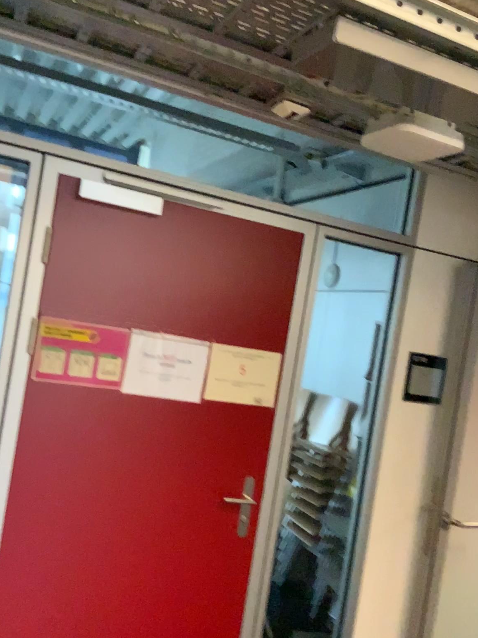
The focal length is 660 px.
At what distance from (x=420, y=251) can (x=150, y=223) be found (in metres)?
1.18

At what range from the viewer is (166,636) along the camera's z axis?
7.88ft

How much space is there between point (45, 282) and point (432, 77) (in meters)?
1.38

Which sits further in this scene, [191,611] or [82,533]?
[191,611]

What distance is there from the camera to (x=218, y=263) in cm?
244

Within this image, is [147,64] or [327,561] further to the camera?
[327,561]

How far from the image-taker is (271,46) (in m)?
1.47

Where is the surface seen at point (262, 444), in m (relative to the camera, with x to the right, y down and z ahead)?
(0.09, 0.48, 2.54)

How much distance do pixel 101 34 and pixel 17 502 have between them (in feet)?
4.81

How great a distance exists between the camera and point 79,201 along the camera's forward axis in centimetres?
222

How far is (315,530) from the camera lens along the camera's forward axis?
4363 millimetres

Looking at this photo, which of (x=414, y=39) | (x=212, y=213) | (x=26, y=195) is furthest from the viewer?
(x=212, y=213)

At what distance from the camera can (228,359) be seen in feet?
8.07

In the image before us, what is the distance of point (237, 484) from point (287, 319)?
0.65 meters

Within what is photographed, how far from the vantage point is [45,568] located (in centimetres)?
222

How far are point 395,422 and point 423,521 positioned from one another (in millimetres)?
441

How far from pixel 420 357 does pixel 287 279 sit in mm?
703

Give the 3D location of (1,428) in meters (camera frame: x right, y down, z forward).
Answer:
(-0.77, 0.35, 2.15)

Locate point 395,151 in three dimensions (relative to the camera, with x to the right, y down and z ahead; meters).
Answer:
(0.43, -0.46, 1.83)

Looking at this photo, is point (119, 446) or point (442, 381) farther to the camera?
point (442, 381)

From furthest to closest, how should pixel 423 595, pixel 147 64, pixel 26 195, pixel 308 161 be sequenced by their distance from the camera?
pixel 308 161 → pixel 423 595 → pixel 26 195 → pixel 147 64

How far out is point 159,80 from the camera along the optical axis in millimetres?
1806

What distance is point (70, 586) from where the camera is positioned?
2.26 meters
